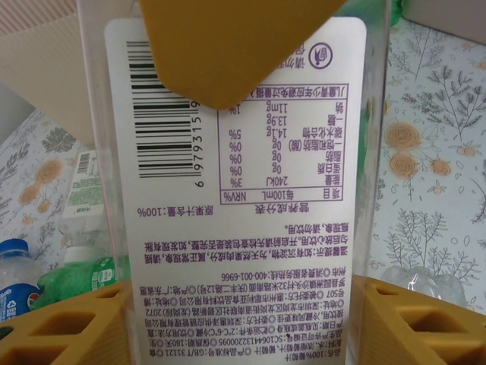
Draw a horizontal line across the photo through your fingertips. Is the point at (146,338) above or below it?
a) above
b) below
b) below
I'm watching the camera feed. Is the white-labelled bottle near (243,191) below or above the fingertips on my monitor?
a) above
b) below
a) above
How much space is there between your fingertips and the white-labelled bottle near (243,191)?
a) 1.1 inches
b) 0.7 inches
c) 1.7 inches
c) 1.7 inches
